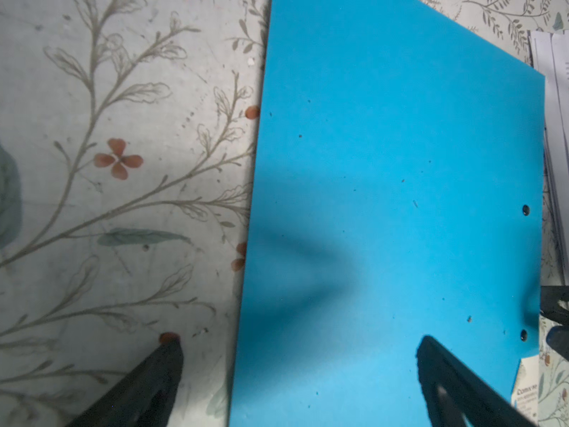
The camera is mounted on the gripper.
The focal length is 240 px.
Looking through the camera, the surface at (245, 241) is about 0.112 metres away.
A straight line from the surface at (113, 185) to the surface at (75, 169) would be 0.012 metres long.
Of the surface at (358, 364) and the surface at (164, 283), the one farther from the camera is the surface at (358, 364).
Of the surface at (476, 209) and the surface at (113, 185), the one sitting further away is the surface at (476, 209).
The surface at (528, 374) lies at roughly 0.170 metres from the camera.
